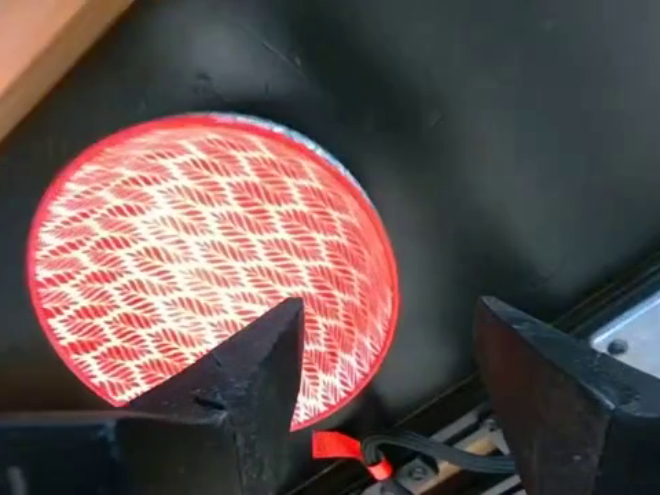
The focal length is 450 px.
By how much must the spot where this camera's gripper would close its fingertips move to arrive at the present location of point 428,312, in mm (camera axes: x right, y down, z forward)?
(30, 13, 108)

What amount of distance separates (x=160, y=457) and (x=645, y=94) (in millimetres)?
214

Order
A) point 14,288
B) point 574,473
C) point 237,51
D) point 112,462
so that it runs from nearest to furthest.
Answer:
point 112,462 < point 574,473 < point 237,51 < point 14,288

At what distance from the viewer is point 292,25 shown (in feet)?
0.556

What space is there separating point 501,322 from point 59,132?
18.5 cm

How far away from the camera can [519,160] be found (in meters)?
0.187

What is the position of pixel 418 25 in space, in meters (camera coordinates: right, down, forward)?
(0.034, -0.085, 0.168)

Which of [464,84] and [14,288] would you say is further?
[14,288]

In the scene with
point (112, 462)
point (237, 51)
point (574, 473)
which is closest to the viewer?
point (112, 462)

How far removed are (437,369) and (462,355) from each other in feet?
0.048

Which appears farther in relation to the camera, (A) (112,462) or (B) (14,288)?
(B) (14,288)

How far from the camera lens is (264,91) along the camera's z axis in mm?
178

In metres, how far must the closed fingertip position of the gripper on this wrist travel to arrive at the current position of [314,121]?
0.105

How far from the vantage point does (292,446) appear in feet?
0.820

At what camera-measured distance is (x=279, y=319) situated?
3.61 inches

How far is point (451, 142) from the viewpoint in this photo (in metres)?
0.185

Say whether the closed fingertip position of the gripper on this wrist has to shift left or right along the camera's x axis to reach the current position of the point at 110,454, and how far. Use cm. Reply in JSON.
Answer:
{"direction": "left", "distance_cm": 3.5}

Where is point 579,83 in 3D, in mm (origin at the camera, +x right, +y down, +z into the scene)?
(102, -67, 175)

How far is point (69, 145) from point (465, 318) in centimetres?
19.2

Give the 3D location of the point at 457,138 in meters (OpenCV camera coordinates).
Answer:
(0.053, -0.046, 0.184)

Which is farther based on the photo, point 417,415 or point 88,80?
point 417,415

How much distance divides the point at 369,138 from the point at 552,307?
0.123 meters

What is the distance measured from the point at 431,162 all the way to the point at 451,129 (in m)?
0.016

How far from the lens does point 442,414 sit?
0.751 feet

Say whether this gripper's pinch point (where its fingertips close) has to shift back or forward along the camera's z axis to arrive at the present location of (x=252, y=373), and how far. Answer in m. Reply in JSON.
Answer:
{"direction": "back", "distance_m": 0.038}

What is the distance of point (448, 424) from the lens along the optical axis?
0.225 metres

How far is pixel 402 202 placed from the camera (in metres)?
0.196
